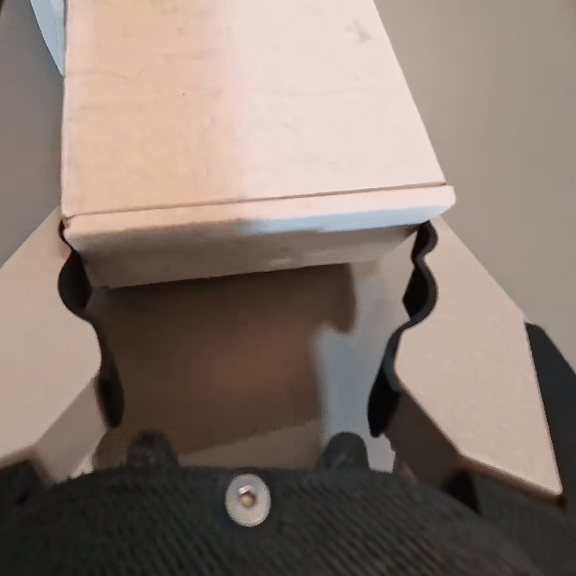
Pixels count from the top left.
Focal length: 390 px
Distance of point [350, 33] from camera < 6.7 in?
yep
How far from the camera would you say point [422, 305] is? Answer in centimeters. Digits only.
10.1
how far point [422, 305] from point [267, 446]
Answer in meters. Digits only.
0.088
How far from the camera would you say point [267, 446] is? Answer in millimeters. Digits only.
156
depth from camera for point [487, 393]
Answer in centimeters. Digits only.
7.4
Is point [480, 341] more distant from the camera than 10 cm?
nope
